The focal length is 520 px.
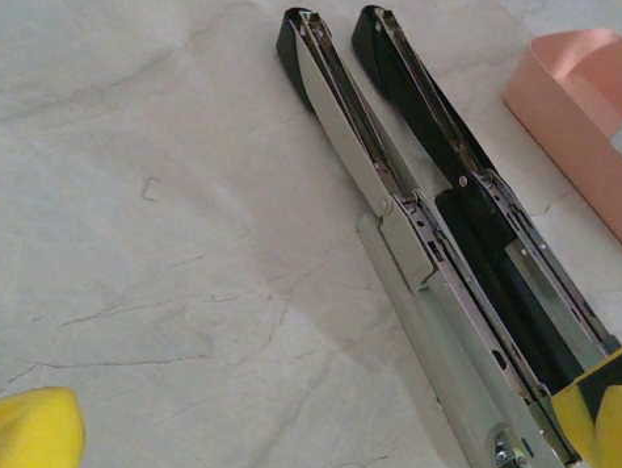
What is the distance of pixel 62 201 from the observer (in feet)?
0.738

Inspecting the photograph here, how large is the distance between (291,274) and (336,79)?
114 millimetres

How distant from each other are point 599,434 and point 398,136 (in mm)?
243

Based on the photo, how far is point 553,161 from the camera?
0.353 metres

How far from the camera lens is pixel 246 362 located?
213 millimetres

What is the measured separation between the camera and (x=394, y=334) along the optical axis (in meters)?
0.240

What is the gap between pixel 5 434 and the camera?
0.077m

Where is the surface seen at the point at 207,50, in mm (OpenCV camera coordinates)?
(-60, -108, 302)

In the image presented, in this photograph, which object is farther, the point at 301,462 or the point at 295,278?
the point at 295,278

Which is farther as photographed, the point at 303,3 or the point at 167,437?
the point at 303,3

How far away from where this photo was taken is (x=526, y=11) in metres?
0.468

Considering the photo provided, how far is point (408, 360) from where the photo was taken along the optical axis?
0.772 ft

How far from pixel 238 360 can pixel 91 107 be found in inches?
5.70

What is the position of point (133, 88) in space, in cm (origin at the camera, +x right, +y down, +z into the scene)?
(-9.2, -7.6, 27.0)

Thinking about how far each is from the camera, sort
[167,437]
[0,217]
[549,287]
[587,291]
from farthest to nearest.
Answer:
[587,291]
[549,287]
[0,217]
[167,437]

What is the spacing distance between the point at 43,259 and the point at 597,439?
19.9 cm

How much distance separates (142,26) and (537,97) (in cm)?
25.7

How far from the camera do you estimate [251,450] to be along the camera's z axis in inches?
7.70

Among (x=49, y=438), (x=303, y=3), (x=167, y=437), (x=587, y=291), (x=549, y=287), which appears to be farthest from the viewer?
(x=303, y=3)

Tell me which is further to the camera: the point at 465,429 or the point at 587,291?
the point at 587,291

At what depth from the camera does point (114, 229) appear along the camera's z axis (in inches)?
8.88

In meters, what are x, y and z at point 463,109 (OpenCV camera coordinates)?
(0.107, -0.086, 0.352)

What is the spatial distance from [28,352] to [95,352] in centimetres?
2.2
